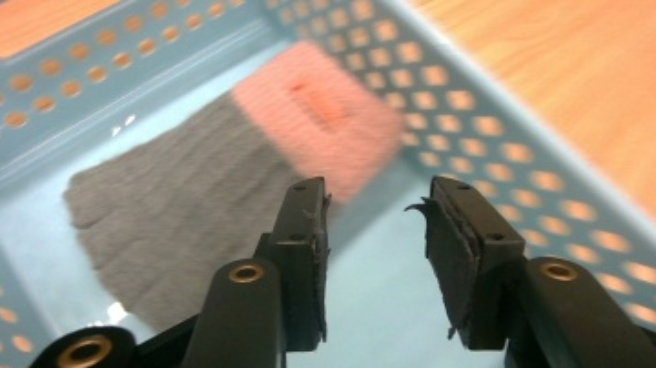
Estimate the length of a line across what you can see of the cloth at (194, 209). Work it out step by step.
Real size ≈ 16.3 cm
Endpoints: (95, 268), (377, 100)
Size in the image = √((377 − 95)² + (268 − 100)²) = 328 px
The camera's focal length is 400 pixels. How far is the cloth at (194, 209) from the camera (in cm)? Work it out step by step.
Depth = focal length × real size / size in the image = 400 × 16.3 / 328 = 19.9 cm
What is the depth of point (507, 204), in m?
0.169
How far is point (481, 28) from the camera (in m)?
0.264
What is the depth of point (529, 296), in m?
0.072
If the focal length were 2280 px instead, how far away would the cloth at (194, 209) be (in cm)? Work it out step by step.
Depth = focal length × real size / size in the image = 2280 × 16.3 / 328 = 113.3 cm
